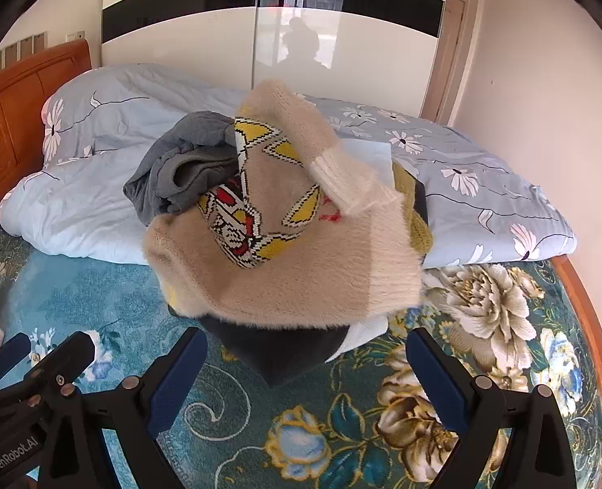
**Question:** How far off is pixel (392, 339) from pixel (320, 44)? (in cm) Return JSON.
**Answer:** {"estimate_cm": 143.8}

**Question:** Estimate the distance between the camera and pixel (443, 139). (in cm) Return JSON.
**Answer:** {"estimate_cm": 82.0}

**Question:** What is the true 3D distance from pixel (443, 139) to pixel (380, 432)? (in cm) Return JSON.
**Answer:** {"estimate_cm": 99.2}

